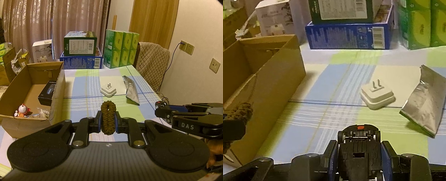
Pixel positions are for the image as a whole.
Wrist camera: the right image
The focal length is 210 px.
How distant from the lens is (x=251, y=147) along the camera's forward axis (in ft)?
1.279

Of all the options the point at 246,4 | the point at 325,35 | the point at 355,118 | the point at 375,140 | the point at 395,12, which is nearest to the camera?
the point at 375,140

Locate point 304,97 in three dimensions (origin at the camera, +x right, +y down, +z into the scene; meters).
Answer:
(-0.074, 0.017, 0.532)

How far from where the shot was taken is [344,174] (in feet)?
0.392

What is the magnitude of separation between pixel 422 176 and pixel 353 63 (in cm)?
56.4

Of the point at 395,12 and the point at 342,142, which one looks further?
the point at 395,12

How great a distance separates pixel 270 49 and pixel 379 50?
331mm

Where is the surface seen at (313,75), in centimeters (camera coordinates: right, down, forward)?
(-6.0, -4.3, 60.7)

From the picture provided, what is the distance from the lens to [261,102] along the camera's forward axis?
1.378ft

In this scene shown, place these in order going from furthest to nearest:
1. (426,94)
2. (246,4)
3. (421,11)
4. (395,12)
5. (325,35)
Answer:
1. (246,4)
2. (395,12)
3. (325,35)
4. (421,11)
5. (426,94)

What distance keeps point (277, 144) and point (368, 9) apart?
44.6cm

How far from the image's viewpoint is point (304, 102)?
0.518m

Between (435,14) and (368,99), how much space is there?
35.8cm

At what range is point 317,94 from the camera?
53.5cm

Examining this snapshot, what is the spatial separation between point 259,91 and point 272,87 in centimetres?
4.6

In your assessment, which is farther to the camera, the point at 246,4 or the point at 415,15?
the point at 246,4

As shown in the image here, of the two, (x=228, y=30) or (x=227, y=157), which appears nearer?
(x=227, y=157)

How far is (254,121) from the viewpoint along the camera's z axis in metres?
0.398

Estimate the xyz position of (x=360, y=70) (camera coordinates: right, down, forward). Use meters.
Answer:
(0.071, -0.057, 0.592)

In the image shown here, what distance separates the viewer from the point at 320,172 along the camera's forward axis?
92 mm

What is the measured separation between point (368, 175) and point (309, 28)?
25.13 inches

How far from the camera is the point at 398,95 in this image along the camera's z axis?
48.1 cm

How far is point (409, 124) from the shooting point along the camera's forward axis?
1.328ft
